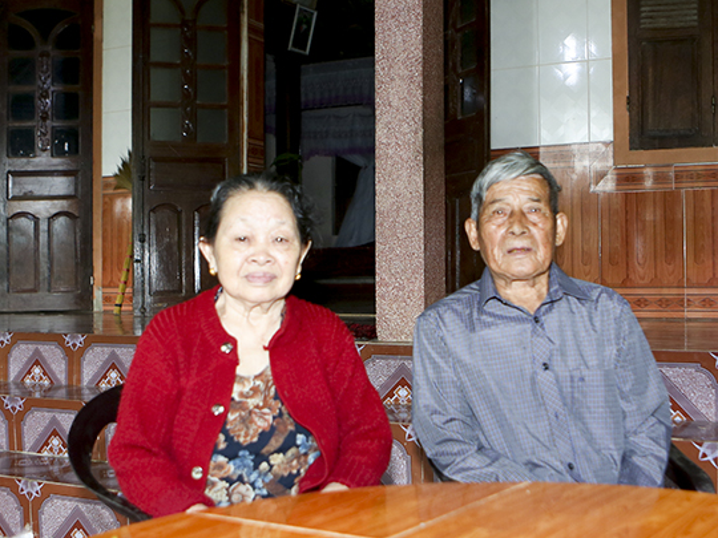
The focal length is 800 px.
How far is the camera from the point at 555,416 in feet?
5.67

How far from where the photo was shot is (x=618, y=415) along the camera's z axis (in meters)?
1.71

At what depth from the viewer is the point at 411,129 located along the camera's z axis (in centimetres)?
376

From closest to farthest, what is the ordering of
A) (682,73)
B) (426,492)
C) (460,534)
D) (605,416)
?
(460,534), (426,492), (605,416), (682,73)

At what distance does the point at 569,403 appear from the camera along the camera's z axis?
5.70ft

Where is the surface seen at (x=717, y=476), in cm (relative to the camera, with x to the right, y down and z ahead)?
(116, 67, 251)

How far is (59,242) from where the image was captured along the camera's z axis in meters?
7.09

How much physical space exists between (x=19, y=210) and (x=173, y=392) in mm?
5956

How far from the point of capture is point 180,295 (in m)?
6.33

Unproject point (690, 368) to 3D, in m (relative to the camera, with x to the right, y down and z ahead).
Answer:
(1.24, 0.37, 2.93)

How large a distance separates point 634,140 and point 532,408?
3.94 metres

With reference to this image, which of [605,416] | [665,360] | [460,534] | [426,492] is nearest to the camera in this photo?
[460,534]

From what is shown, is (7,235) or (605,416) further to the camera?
(7,235)

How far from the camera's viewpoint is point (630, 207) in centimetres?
526

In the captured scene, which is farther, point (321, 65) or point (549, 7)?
point (321, 65)

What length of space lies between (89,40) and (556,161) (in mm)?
4141

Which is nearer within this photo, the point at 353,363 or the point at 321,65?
the point at 353,363

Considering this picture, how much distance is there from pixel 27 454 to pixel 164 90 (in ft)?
11.0

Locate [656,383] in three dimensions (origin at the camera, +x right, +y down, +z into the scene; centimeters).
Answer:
(65, 25, 172)

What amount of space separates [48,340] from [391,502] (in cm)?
329

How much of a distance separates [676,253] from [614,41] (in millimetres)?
1446

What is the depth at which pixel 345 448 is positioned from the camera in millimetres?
1761

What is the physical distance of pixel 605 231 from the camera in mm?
5346
